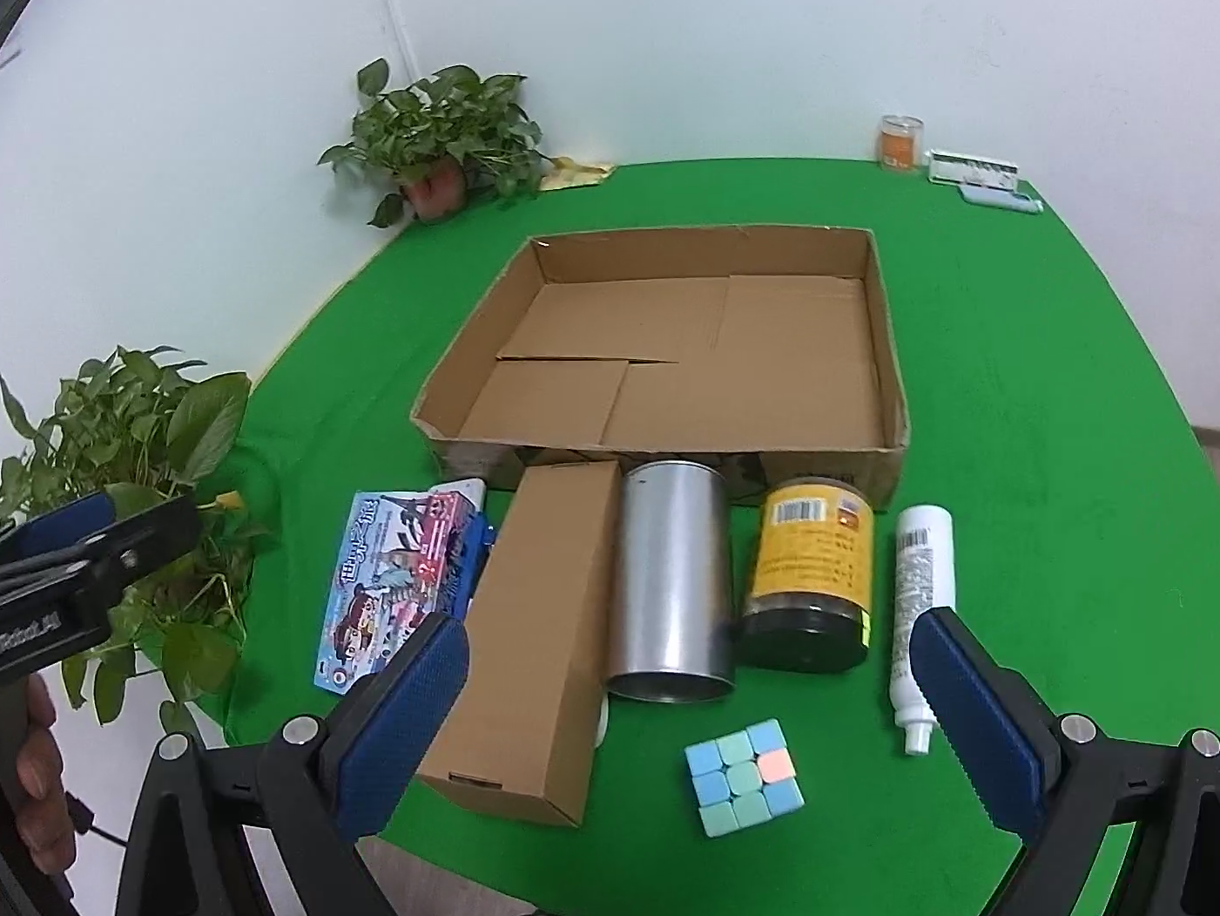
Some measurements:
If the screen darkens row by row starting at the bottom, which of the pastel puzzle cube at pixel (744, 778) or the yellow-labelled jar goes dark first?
The pastel puzzle cube.

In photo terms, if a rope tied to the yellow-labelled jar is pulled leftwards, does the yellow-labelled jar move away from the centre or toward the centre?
Toward the centre.

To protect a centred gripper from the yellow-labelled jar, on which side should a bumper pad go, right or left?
Right.

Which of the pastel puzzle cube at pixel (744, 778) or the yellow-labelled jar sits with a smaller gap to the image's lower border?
The pastel puzzle cube.

